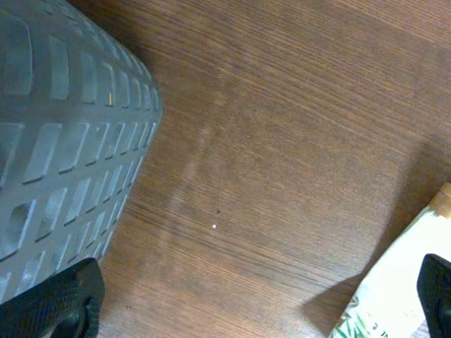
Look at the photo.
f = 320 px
<question>Give the along-axis distance from the fingertip plane to the white tube. Reply in plain English.</question>
<answer>The white tube: 5.1 in.</answer>
<question>Along the gripper frame's vertical axis, how far is the grey basket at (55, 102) from where the gripper points? Reply in plain English.</question>
<answer>1.5 in up in the wrist view.</answer>
<question>Which way is the white tube from the fingertips, left or right, and how far? Reply in plain English.</question>
<answer>4.3 in right or so.</answer>
<question>Gripper needs to go left or right to reach the grey basket? Reply in plain English.</question>
<answer>Left!</answer>
<question>Looking at this wrist-camera photo, should the end effector go up or down to be pointed right at the white tube? Reply in plain English.</question>
<answer>Down, in the camera frame.</answer>
